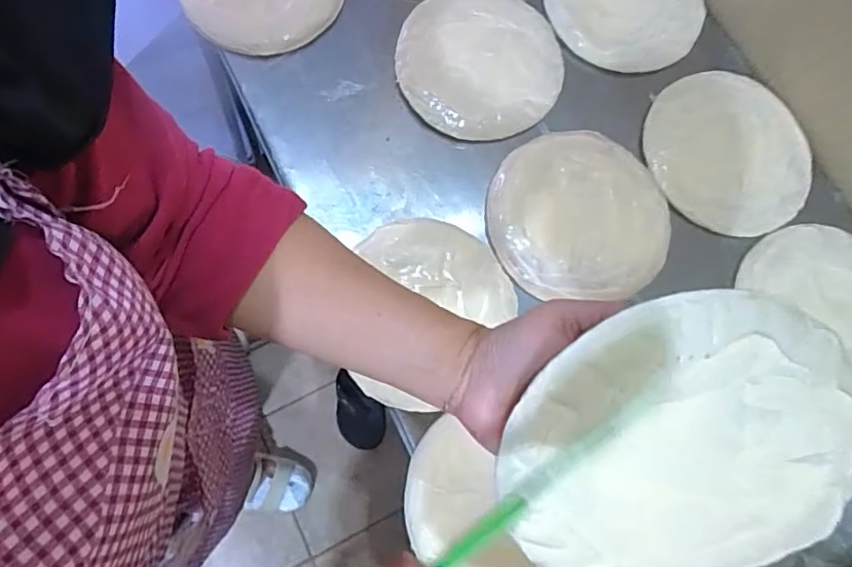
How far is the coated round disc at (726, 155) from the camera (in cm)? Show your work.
Edge pixels: (642, 154), (811, 154)
Physical size ≈ 20.2 cm
Size in pixels = 811 - 642 = 169 px
Focal length ≈ 570 px
Depth = focal length × physical size / size in pixels = 570 × 20.2 / 169 = 68.1 cm
